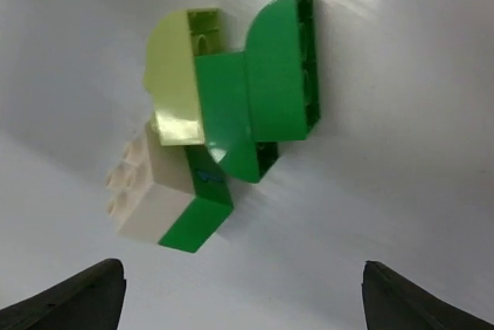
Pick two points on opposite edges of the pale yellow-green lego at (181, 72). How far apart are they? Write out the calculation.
Real size ≈ 4.7 cm
Edge pixels: (176, 144), (187, 11)
Apparent size = √((187 − 176)² + (144 − 11)²) = 133 px
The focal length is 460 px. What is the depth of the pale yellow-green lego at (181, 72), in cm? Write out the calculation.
Depth = focal length × real size / apparent size = 460 × 4.7 / 133 = 16.3 cm
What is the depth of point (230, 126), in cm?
16.6
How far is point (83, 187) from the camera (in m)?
0.236
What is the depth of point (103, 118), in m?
0.216
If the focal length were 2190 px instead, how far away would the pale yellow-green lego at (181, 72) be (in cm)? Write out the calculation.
Depth = focal length × real size / apparent size = 2190 × 4.7 / 133 = 77.4 cm
